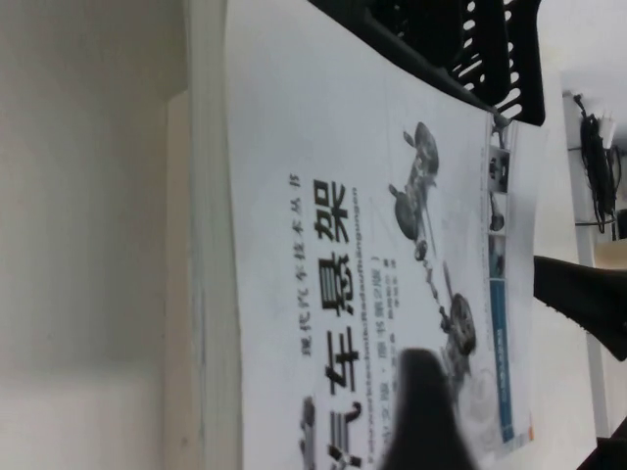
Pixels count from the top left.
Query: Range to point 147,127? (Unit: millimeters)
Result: 275
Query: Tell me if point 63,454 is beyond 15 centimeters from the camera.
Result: yep
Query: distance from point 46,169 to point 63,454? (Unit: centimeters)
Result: 10.9
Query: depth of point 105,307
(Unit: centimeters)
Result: 24.4
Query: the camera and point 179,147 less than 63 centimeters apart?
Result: yep
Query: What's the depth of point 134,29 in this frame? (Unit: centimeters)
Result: 27.9
